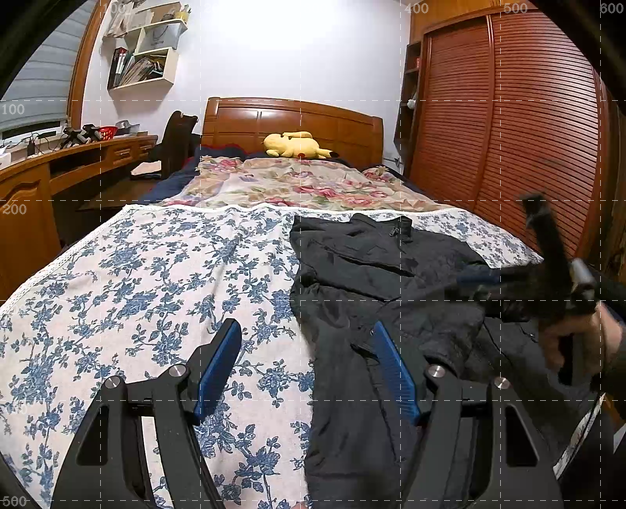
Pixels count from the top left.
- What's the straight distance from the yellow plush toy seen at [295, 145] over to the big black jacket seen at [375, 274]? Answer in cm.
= 134
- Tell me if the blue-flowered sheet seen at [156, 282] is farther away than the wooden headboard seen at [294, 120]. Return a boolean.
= False
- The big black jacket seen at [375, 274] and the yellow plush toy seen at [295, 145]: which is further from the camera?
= yellow plush toy
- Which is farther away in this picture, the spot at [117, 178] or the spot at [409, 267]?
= spot at [117, 178]
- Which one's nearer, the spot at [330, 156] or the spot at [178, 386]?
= spot at [178, 386]
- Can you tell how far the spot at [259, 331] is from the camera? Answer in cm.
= 26
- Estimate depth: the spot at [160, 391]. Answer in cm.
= 6
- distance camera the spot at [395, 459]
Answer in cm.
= 13
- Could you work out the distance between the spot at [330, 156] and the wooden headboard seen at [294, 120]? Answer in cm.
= 42
